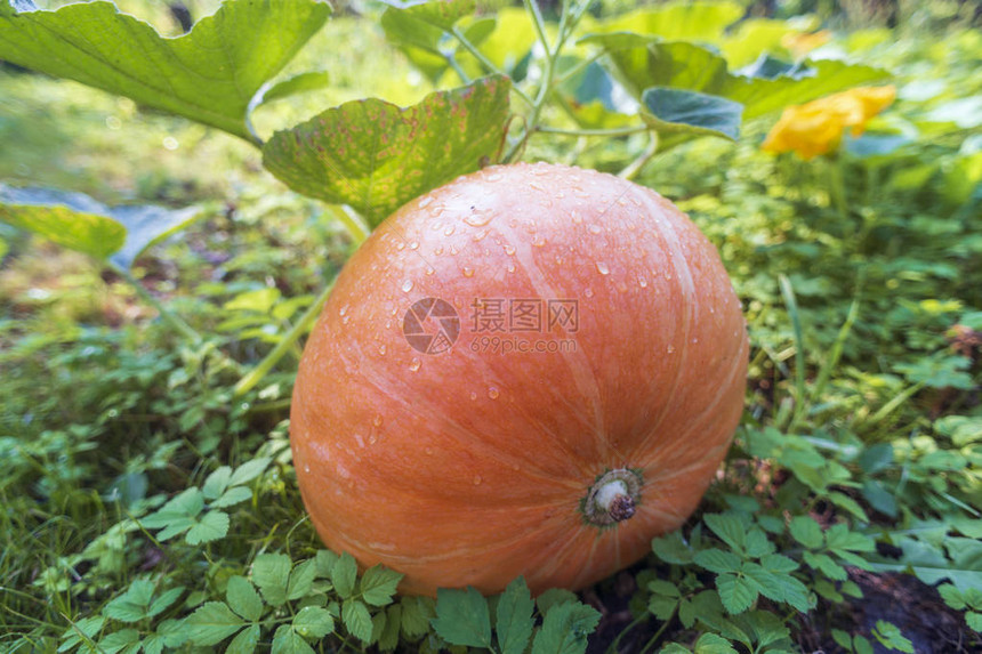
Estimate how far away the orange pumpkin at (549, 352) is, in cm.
56.1
